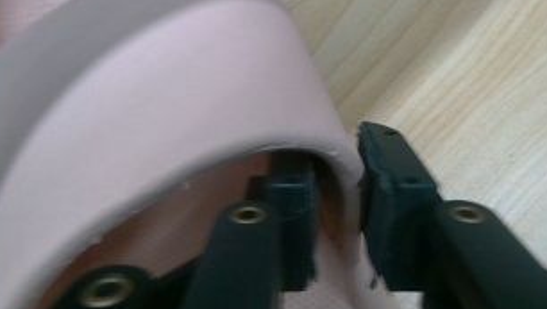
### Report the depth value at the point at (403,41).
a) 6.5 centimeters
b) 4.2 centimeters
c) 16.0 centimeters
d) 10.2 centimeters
c)

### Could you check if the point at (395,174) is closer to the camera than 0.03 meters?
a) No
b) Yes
a)

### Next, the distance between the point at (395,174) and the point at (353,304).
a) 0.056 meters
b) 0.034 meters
a)

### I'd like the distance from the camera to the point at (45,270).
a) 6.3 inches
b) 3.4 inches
b)

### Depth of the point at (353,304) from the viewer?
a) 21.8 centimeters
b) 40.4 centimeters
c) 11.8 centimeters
c)

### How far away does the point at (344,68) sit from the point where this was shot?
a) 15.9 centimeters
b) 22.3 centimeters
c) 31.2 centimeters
a)

